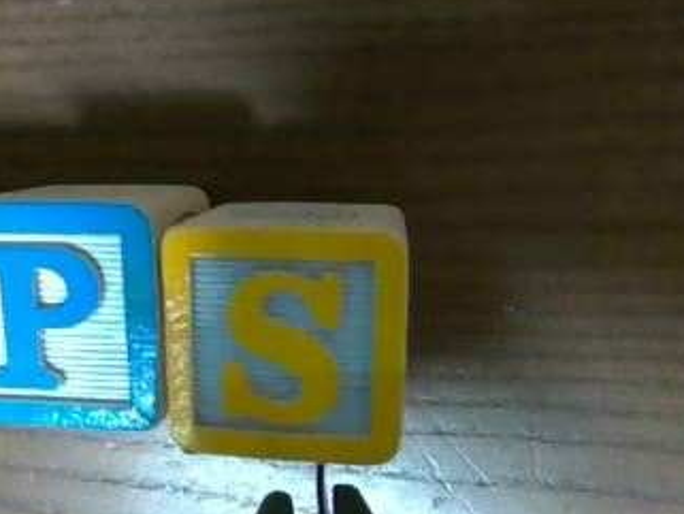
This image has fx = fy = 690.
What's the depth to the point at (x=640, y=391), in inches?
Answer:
4.5 in
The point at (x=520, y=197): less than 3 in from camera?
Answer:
nope
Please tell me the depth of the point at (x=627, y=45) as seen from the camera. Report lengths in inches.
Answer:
4.1 in
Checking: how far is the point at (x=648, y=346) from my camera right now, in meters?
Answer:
0.112 m
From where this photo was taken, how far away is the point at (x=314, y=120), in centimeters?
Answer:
11.0 cm
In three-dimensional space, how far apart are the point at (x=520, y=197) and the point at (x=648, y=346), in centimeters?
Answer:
3.2 cm
